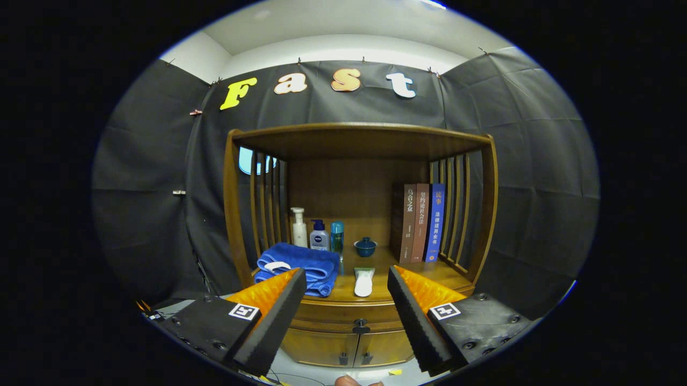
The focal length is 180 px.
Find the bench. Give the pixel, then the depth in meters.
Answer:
(435, 273), 0.391 meters

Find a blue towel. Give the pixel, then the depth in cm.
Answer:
[301,261], 37.2 cm

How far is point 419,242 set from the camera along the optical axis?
1.537 feet

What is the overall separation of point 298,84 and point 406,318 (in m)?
1.393

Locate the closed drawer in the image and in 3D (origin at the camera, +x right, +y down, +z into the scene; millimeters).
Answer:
[343, 313], at (-9, 274, 296)

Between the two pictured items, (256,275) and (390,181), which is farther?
(390,181)

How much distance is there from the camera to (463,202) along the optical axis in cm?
38.3

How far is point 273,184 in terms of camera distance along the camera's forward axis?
529 millimetres

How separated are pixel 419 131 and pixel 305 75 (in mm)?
1226

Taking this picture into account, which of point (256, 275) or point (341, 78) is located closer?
point (256, 275)

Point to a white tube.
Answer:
(364, 281)

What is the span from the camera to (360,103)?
0.963 m

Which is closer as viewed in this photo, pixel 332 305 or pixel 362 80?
pixel 332 305

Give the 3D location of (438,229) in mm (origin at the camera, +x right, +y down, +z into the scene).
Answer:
(260, 98, 455)

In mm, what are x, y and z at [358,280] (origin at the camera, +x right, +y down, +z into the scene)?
(24, 208, 362)

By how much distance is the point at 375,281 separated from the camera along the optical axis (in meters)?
0.384

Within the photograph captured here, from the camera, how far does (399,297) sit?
0.333ft

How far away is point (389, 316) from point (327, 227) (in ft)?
1.346

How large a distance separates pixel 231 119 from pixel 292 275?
4.273 ft

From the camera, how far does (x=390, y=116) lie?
970 millimetres

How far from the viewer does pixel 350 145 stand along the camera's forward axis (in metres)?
0.398
